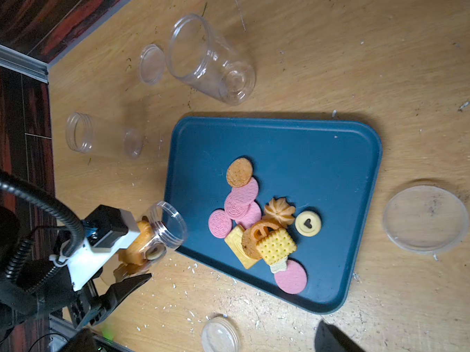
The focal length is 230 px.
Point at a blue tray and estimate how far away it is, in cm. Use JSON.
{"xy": [316, 151], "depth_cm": 29.2}
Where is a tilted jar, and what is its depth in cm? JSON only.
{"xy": [166, 230], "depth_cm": 30.2}
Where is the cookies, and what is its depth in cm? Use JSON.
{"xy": [259, 223], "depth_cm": 31.5}
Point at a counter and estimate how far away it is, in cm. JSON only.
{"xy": [334, 53], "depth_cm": 27.9}
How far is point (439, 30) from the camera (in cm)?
22.8
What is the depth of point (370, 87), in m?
0.261
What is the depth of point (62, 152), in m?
0.672
